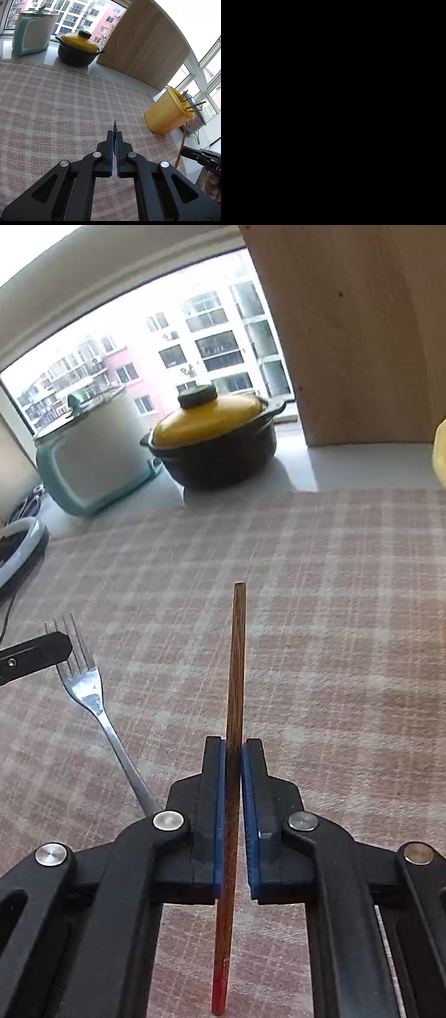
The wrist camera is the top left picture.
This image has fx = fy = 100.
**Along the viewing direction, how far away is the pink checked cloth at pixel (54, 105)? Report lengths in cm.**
About 21.0 centimeters from the camera.

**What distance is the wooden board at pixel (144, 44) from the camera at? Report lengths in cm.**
The camera is 43.1 centimeters from the wooden board at pixel (144, 44).

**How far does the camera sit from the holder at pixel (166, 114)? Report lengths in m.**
Its depth is about 0.286 meters.

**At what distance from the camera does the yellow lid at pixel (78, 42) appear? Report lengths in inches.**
The yellow lid at pixel (78, 42) sits about 11.0 inches away.

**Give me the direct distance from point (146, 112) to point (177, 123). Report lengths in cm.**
Around 12.5 centimeters, point to point.

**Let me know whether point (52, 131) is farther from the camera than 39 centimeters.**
no

